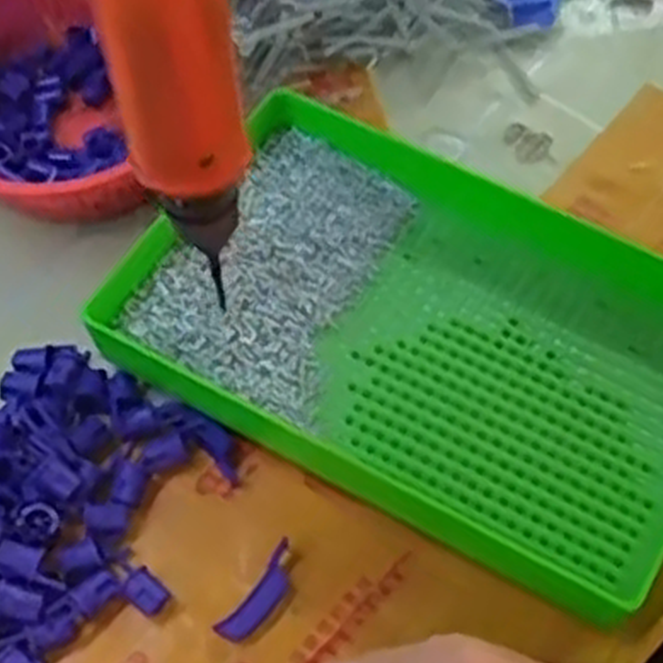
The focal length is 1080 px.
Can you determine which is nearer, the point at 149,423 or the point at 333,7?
the point at 149,423

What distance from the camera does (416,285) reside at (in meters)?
0.471

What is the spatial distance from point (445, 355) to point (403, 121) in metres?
0.143

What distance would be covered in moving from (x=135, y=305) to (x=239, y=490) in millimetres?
90

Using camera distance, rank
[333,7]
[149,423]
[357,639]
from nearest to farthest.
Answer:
[357,639] < [149,423] < [333,7]

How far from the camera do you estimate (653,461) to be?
41.9 cm

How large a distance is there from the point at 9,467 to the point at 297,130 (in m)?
0.200

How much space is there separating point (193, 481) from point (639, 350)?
19.4cm

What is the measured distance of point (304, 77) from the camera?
548 millimetres

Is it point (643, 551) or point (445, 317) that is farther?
point (445, 317)

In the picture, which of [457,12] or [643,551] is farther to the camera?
[457,12]

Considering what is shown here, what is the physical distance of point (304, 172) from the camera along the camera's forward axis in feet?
1.614

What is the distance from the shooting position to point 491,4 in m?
0.566

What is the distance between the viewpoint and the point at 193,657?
1.288ft

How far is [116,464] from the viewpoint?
0.428 meters

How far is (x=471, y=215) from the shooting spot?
476 mm

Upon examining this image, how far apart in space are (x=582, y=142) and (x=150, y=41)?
312 millimetres

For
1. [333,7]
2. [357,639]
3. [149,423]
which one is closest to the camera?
[357,639]

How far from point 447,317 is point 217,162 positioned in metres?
0.177

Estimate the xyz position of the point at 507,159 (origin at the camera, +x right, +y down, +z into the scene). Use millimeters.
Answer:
(85, -82, 524)

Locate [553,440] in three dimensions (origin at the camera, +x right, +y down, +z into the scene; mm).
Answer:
(89, 44, 426)

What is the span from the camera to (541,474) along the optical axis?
1.373 feet

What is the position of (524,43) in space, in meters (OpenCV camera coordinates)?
(0.099, -0.146, 0.560)
